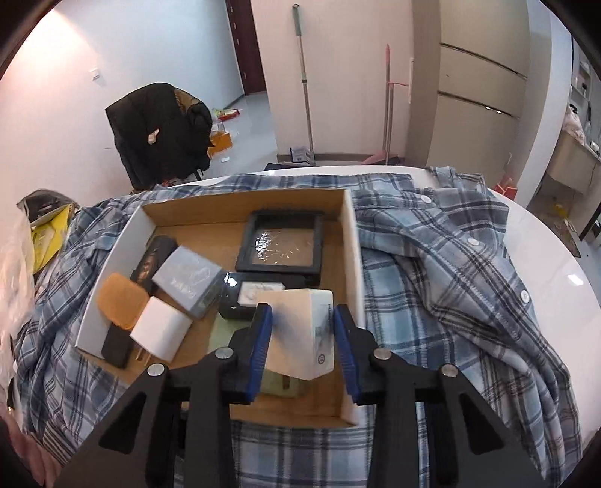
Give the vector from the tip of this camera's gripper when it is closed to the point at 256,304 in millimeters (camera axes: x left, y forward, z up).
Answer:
(32, 30, -2)

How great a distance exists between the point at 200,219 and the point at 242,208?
0.055 meters

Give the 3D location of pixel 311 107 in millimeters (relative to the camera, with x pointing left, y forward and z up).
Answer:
(-79, 1309, 940)

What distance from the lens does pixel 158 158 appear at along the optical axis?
44.41 inches

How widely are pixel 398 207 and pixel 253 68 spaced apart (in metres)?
4.310

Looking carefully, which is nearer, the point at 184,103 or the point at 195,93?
the point at 184,103

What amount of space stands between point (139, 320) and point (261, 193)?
0.524ft

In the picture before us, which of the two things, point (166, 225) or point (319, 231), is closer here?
point (319, 231)

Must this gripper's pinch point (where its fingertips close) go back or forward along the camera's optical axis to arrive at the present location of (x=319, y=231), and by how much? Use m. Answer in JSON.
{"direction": "forward", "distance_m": 0.069}

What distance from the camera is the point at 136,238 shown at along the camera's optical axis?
22.2 centimetres

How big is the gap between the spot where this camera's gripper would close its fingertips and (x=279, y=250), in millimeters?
78

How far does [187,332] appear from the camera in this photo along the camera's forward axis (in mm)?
172

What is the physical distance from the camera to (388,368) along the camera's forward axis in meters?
0.069

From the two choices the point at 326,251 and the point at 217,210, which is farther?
the point at 217,210

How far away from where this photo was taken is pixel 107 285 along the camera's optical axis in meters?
0.165

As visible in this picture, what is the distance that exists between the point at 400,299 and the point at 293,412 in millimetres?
120

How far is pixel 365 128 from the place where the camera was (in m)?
1.360

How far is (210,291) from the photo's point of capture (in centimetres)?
18.0

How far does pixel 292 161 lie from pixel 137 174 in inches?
44.41

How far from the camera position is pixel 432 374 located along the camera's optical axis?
6.6 cm

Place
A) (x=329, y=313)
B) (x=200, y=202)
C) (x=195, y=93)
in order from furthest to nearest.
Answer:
1. (x=195, y=93)
2. (x=200, y=202)
3. (x=329, y=313)

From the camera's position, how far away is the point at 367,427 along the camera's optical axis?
0.118 metres

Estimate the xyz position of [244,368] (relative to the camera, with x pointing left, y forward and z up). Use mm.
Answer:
(20, 73, -42)

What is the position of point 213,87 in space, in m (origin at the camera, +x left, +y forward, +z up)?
(1.231, 2.529, 2.338)

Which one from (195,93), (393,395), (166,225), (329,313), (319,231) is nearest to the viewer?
(393,395)

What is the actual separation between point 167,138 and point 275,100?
0.742 m

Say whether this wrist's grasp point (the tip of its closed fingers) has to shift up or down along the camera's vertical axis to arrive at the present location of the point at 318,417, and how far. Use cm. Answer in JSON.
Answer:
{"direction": "down", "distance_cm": 7.2}
